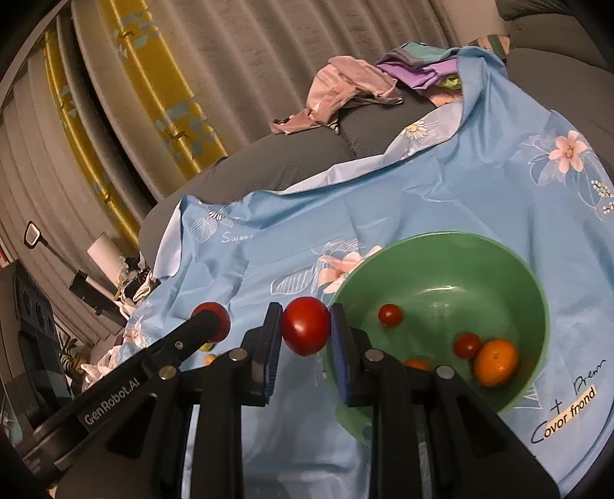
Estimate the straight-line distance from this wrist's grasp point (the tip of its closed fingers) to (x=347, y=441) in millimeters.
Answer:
152

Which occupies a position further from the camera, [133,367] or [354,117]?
[354,117]

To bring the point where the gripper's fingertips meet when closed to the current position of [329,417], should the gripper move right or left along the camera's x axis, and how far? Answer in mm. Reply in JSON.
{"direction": "right", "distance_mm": 21}

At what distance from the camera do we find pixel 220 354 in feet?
1.110

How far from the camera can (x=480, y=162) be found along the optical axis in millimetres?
415

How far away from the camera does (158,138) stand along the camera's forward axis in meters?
0.877

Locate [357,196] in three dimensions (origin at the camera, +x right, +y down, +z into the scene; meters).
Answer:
(0.112, -0.124, 0.520)

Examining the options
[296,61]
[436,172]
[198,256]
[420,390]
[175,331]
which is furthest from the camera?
[296,61]

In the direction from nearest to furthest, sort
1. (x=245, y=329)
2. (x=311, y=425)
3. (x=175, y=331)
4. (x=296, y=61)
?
(x=175, y=331) → (x=311, y=425) → (x=245, y=329) → (x=296, y=61)

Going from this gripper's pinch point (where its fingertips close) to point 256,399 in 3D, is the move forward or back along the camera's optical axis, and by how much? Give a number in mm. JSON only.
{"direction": "back", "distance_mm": 65}

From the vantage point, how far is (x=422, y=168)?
1.418 feet

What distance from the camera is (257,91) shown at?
0.825 metres

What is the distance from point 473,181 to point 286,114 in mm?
809

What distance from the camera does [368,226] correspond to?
0.414m

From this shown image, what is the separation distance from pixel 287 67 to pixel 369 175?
0.682 meters

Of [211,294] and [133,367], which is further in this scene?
[211,294]

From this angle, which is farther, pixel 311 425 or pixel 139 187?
pixel 139 187

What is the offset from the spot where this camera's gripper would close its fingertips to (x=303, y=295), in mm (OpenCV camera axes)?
(-8, 31, 223)

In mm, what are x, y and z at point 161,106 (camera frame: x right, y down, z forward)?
(-646, -638, 746)

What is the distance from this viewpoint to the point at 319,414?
0.676 feet

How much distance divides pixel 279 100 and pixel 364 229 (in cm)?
78.8

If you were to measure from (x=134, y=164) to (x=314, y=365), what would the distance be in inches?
43.99

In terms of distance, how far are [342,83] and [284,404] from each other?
0.662 metres

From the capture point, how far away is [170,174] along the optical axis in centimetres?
96.1

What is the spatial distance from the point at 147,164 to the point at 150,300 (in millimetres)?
670

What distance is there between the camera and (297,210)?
0.600 m

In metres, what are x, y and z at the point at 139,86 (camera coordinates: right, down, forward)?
(-0.786, -0.768, 0.676)
